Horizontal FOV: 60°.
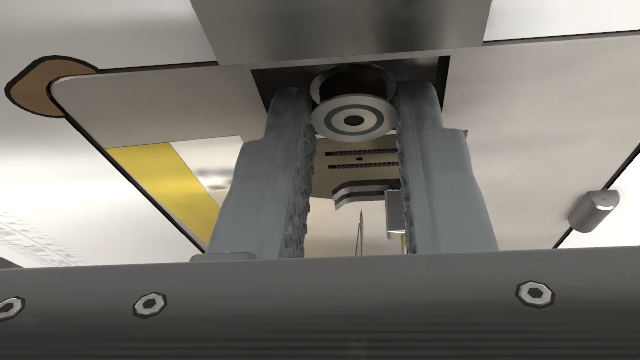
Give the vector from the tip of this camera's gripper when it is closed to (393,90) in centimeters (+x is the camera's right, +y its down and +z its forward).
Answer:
(1.1, -0.7, -0.1)

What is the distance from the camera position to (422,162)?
0.119 metres

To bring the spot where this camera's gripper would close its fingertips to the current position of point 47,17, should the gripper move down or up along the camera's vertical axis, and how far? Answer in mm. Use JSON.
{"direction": "up", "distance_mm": 18}

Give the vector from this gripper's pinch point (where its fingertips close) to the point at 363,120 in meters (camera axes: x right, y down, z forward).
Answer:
(0.002, 0.002, -0.005)

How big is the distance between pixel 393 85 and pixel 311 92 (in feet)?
0.078

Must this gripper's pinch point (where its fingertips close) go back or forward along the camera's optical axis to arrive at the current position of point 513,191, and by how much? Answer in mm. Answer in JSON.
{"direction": "forward", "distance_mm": 54}

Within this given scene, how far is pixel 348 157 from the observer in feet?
0.624

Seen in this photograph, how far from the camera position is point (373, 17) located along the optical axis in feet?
0.412

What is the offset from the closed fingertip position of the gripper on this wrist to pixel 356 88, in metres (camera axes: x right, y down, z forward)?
(0.000, -0.005, -0.013)

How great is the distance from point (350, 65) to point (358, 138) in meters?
0.025

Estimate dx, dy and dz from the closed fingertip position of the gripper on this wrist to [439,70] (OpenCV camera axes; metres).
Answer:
(0.026, -0.013, 0.003)

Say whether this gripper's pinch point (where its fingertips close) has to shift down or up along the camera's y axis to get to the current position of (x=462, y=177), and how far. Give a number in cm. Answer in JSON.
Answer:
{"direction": "down", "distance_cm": 1.9}

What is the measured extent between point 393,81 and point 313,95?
0.024 metres

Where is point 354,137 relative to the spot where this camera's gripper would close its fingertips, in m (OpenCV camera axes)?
(0.000, 0.007, 0.003)

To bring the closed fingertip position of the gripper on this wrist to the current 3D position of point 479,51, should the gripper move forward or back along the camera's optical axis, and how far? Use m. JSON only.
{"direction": "back", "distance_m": 0.024}

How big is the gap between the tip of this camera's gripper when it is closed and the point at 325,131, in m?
0.010

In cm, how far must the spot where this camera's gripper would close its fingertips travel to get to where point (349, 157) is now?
3.0

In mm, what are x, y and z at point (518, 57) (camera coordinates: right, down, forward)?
(51, -31, 141)

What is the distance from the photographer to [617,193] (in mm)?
214

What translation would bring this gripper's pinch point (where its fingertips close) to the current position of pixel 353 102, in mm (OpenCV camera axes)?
(-1, -1, -15)
